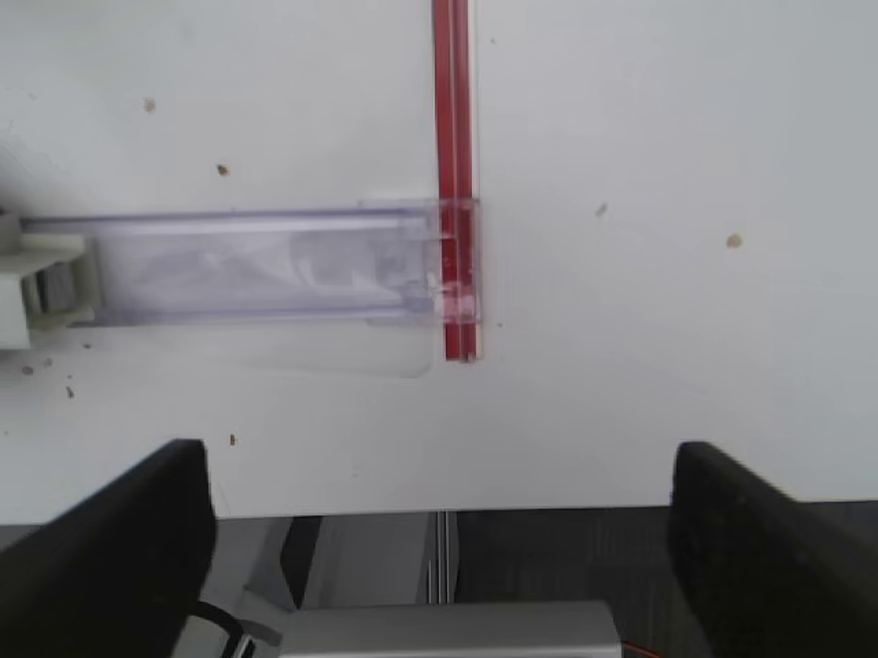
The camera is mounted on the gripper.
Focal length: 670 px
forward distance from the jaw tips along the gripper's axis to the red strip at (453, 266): 10.0 cm
